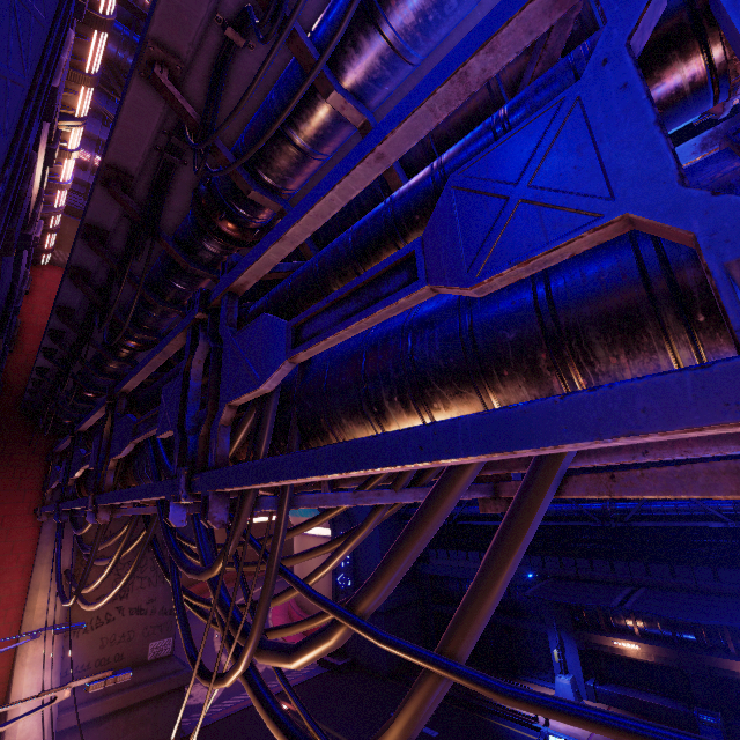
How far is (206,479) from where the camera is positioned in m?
3.59

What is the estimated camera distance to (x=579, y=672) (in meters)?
19.5

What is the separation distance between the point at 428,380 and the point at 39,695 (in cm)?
904

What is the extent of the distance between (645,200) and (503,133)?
1.34 meters

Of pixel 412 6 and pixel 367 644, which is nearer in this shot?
pixel 412 6

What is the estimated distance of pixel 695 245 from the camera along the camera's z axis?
4.03 ft

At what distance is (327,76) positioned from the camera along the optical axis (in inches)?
129

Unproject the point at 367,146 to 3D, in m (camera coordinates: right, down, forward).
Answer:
(-0.02, -1.61, 2.66)

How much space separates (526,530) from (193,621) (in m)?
46.1

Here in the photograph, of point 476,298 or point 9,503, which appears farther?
point 9,503

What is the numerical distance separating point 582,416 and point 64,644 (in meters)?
20.5

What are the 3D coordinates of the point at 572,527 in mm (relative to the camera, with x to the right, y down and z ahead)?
(12048, 9371, 21969)

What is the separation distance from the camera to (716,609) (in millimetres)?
14312

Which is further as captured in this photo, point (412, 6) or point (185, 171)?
point (185, 171)

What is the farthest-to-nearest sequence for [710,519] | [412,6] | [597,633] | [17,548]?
[597,633], [710,519], [17,548], [412,6]

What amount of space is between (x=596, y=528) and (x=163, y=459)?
22.6 metres

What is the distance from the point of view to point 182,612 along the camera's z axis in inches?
185

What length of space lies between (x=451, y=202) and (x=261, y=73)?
184 cm

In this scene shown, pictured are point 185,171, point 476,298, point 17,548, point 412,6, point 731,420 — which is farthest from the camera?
point 17,548

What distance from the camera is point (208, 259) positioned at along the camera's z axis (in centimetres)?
571

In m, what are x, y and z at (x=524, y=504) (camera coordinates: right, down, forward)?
(0.97, 0.85, 2.33)

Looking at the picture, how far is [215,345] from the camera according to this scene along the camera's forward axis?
4.26m

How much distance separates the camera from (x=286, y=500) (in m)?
3.49
